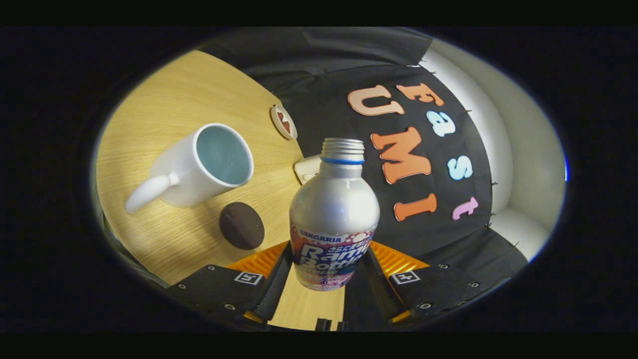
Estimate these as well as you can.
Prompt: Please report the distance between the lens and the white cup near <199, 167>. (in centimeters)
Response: Depth: 9.6 centimeters.

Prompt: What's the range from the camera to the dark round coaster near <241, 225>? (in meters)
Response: I'd estimate 0.227 meters.

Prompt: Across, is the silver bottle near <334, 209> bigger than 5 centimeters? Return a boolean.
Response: true

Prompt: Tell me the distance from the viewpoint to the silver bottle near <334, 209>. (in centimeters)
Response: I'd estimate 9.7 centimeters.

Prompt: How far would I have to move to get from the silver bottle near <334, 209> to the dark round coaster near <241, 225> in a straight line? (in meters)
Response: About 0.200 meters.

